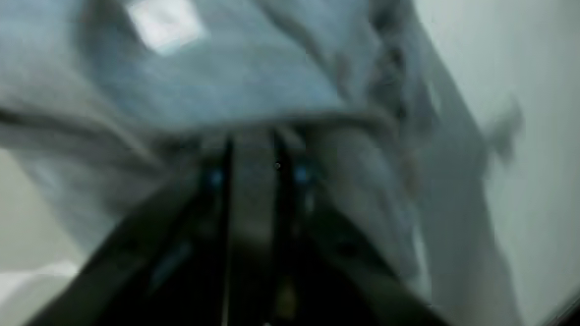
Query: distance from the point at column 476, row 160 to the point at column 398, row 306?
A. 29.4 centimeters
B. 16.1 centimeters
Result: A
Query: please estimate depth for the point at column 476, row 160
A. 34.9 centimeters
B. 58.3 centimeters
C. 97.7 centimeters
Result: A
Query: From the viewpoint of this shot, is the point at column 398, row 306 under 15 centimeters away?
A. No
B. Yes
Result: B
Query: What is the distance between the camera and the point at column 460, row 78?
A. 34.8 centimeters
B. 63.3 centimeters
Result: A
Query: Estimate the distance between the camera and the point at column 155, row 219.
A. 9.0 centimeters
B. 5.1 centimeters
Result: A
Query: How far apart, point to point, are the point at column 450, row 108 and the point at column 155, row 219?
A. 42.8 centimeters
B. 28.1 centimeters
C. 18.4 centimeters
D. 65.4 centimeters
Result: B
